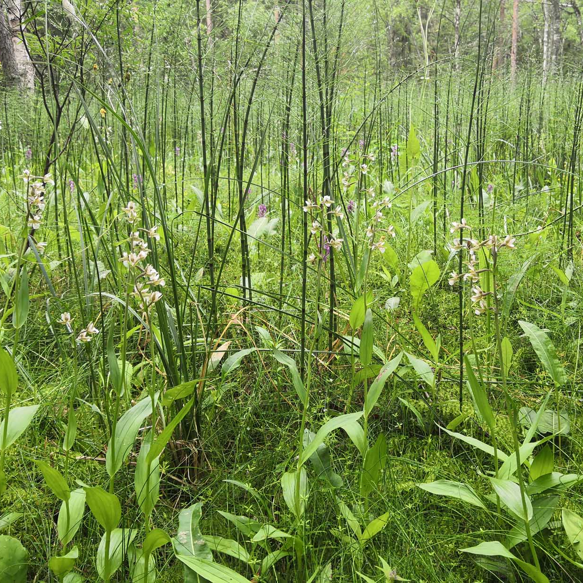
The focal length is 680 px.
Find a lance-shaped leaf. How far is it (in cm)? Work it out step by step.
Position in the image: (126, 434)
Edge pixels: (106, 472), (146, 396)
Size in pixels = √((146 − 106)² + (472 − 396)²) = 86 px
Actual size ≈ 9.3 cm
Depth = focal length × actual size / size in pixels = 680 × 9.3 / 86 = 73.5 cm
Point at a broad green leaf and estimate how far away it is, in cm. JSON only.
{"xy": [1, 360], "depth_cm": 73.1}
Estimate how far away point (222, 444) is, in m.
1.01
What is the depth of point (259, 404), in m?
1.06
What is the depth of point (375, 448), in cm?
83.5
